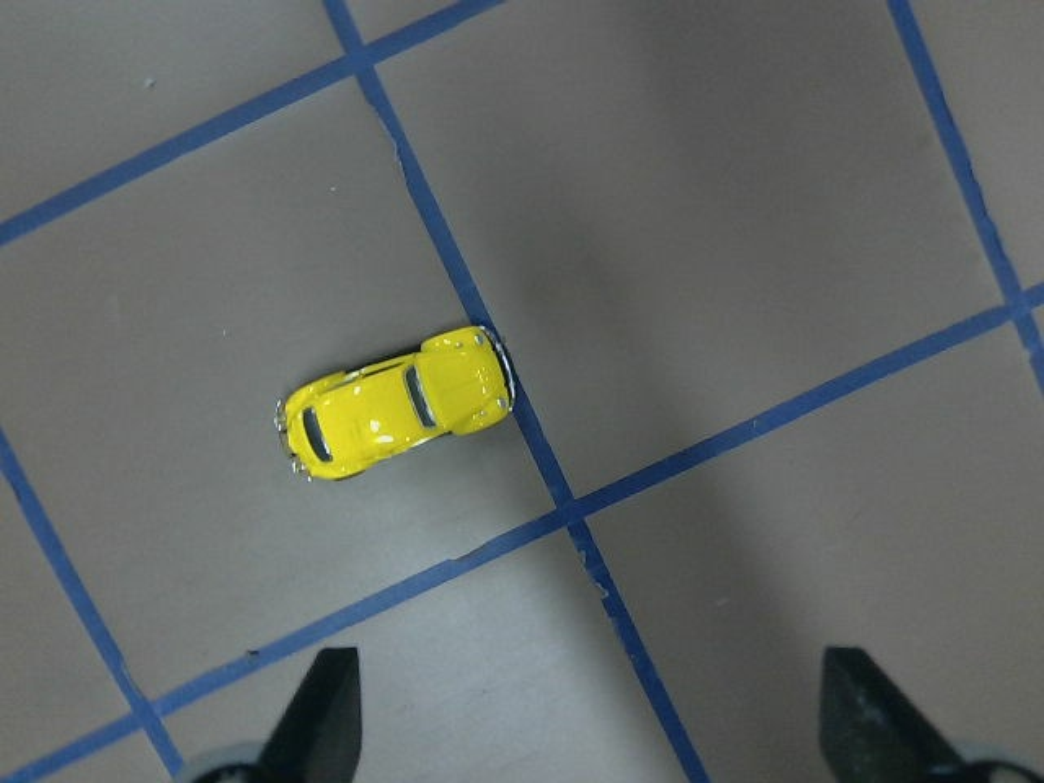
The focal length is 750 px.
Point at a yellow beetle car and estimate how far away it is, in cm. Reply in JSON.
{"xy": [353, 420], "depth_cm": 33.5}
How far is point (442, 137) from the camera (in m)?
0.341
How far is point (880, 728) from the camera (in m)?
0.121
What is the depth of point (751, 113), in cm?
34.1
